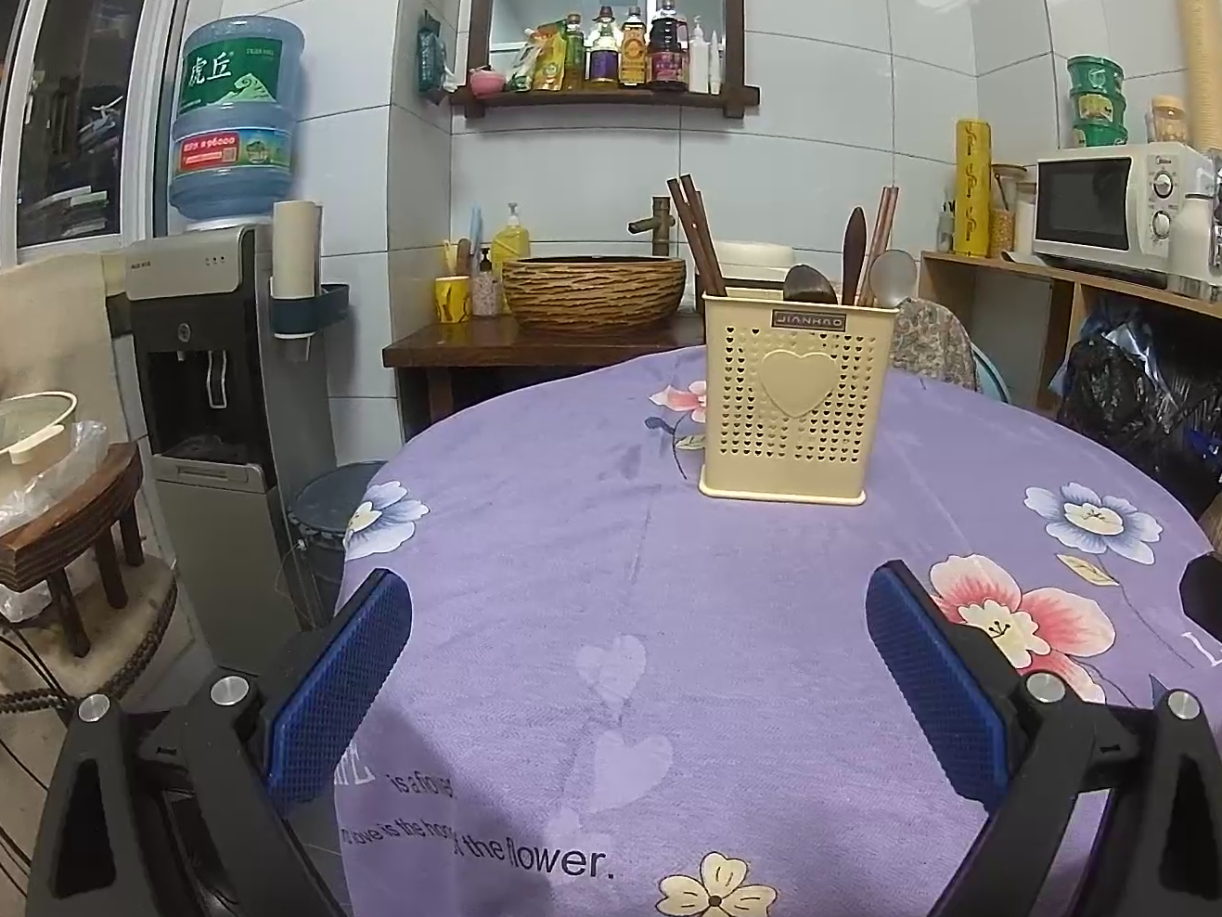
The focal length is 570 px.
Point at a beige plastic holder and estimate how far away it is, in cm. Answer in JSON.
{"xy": [793, 373], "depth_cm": 39.7}
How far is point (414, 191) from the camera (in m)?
1.120
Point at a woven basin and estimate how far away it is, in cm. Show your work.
Pixel: (551, 293)
Opposite edges: (594, 256), (594, 329)
Size in the image = 329 - 256 = 73 px
Physical size ≈ 13.6 cm
Depth = focal length * physical size / size in the image = 570 * 13.6 / 73 = 106.2 cm
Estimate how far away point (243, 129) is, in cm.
73.3
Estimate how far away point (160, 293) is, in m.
0.727
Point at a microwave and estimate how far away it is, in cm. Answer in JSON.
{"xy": [1108, 205], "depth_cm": 77.7}
